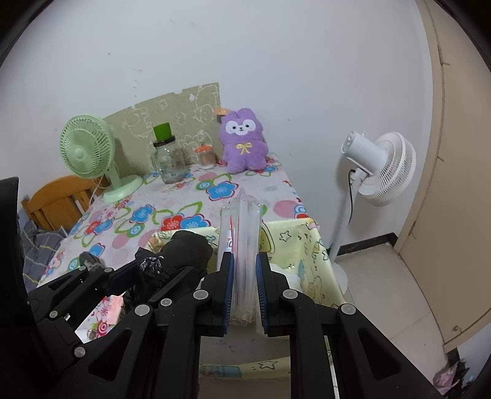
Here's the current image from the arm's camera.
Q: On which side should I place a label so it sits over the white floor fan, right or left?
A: Right
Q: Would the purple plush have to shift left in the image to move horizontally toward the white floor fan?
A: No
